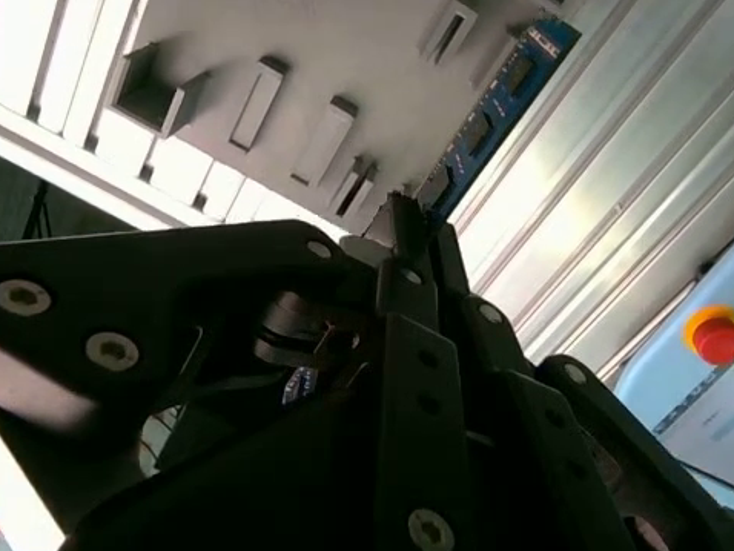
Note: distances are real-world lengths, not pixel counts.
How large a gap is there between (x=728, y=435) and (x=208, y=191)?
411mm

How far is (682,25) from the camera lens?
0.334 metres

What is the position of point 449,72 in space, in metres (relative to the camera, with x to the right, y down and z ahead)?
(0.048, -0.117, 0.353)

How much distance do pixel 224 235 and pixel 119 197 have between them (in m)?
0.351

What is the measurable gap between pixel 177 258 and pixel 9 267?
0.079 feet

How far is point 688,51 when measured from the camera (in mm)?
340

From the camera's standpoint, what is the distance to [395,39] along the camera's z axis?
0.346 metres

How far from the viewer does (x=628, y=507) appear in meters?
0.105

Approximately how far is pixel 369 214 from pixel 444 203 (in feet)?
0.816

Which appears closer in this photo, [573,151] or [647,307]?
[573,151]

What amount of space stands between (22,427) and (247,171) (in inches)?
13.19

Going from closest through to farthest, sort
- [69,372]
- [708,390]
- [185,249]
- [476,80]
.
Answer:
[69,372], [185,249], [476,80], [708,390]

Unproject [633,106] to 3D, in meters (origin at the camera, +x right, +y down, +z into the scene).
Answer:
(0.158, -0.100, 0.358)

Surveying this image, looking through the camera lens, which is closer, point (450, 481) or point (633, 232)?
point (450, 481)

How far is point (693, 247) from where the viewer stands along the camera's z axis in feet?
1.307

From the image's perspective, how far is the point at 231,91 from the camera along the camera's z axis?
0.369 m

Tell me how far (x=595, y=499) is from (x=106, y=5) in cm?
38.2

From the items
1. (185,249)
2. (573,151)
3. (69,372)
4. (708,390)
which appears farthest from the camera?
(708,390)

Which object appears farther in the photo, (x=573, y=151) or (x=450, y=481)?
(x=573, y=151)

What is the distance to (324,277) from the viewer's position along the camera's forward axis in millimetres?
113

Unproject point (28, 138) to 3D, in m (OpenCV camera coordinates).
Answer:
(-0.229, -0.092, 0.411)

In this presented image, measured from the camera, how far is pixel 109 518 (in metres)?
0.060

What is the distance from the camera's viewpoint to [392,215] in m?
0.155
